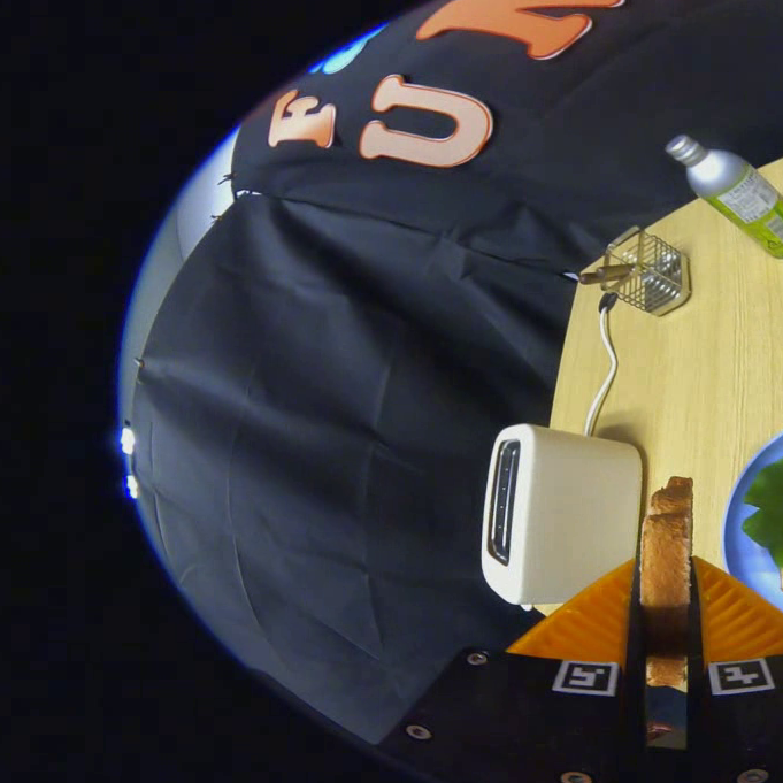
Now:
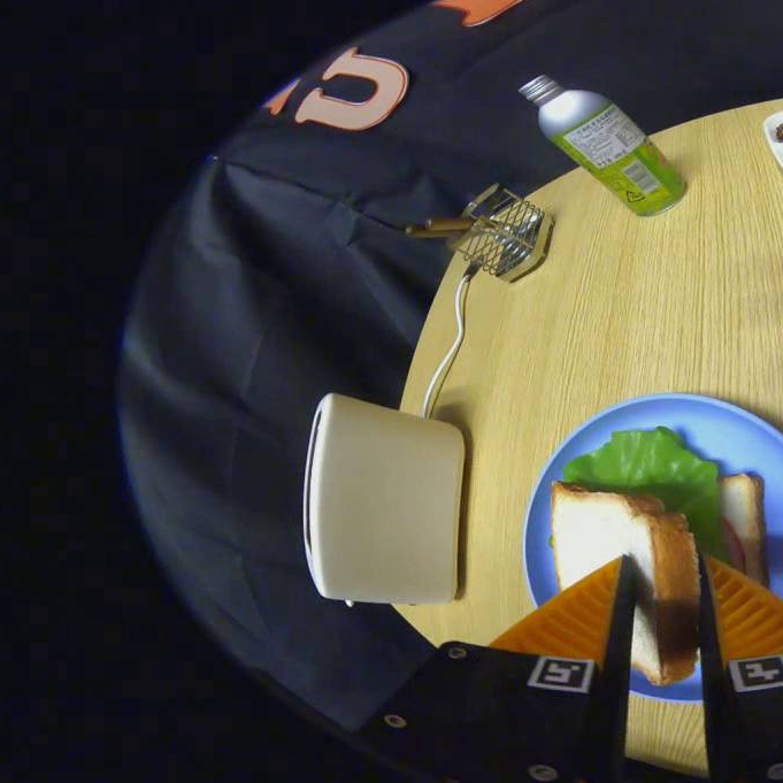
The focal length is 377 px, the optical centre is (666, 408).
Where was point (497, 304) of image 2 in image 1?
[649, 335]
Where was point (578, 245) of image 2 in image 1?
[723, 284]
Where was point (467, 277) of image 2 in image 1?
[605, 310]
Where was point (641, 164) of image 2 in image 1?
[779, 218]
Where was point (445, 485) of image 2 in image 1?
[630, 494]
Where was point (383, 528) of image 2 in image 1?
[578, 534]
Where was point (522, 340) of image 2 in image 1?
[688, 368]
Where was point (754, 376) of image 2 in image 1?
out of view
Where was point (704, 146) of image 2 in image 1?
out of view
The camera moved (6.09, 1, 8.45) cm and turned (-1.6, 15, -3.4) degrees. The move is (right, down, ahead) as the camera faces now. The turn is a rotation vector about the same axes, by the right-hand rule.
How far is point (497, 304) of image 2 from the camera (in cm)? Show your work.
Same point in image 1: (649, 335)
Lens distortion: too large to triangulate
Depth ~ 42.8 cm
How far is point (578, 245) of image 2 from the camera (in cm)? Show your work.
Same point in image 1: (723, 284)
Lens distortion: too large to triangulate
Depth ~ 37.0 cm
